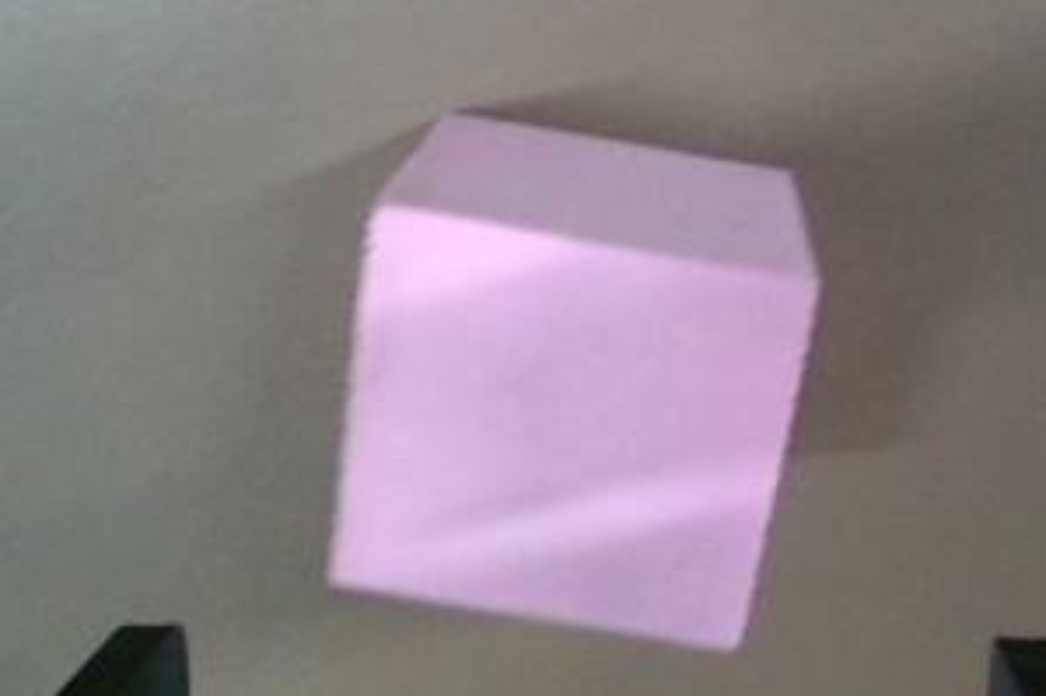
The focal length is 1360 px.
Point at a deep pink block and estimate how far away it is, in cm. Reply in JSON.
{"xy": [582, 327], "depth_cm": 18.6}
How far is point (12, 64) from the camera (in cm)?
23.4
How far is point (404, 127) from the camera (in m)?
0.238
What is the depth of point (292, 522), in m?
0.261
